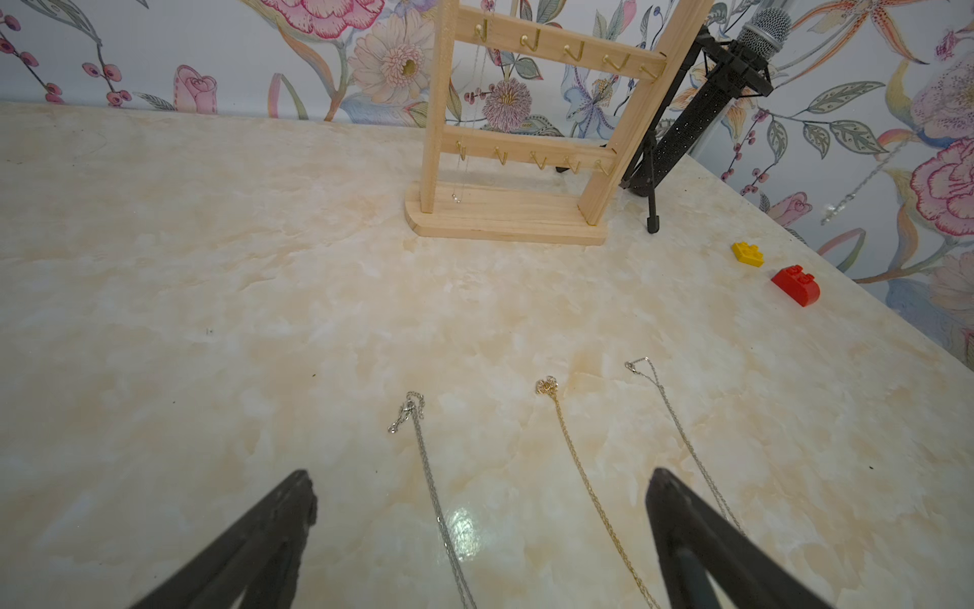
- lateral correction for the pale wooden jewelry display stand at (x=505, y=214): right
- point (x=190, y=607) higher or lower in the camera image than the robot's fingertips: lower
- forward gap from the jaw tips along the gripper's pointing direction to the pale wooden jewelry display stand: 337 mm
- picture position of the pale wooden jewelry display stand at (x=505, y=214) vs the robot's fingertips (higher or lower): higher
